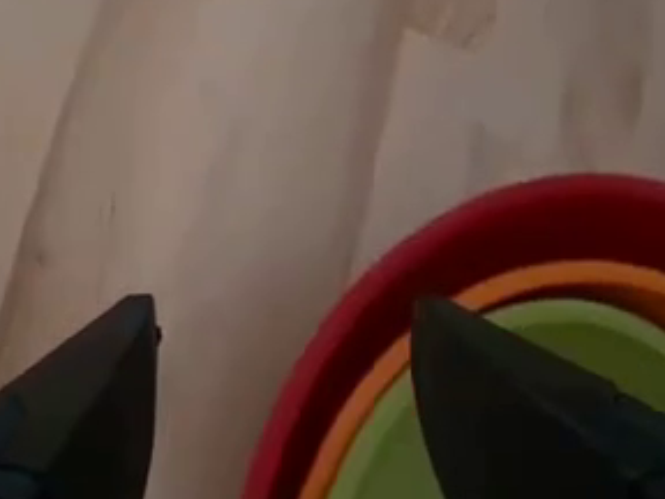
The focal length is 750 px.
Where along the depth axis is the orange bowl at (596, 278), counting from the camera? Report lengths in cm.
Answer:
26.5 cm
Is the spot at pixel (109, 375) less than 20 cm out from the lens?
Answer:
Yes
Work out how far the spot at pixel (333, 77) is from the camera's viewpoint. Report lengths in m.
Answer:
0.350 m
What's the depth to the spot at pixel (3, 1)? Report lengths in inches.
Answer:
11.6 in
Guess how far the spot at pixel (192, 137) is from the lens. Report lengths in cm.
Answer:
32.0 cm
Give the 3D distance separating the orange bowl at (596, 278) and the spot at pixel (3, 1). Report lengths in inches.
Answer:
10.0 in
